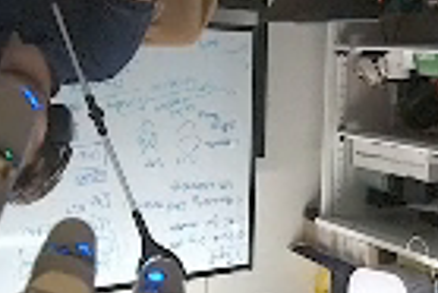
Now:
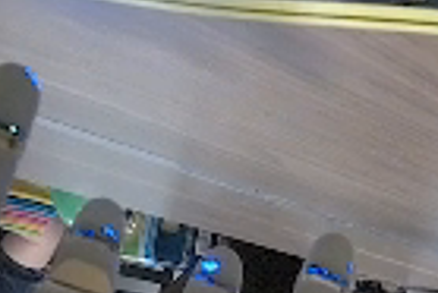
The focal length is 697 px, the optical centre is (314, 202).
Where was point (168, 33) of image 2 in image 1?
out of view
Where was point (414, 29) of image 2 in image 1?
out of view
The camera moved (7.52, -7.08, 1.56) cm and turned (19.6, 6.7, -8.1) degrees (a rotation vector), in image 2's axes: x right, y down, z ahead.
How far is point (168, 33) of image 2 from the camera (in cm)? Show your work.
Match in image 1: out of view, so can't triangulate
Estimated depth: about 20.7 cm
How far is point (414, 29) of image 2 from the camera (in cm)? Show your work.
Match in image 1: out of view, so can't triangulate
Estimated depth: about 17.3 cm
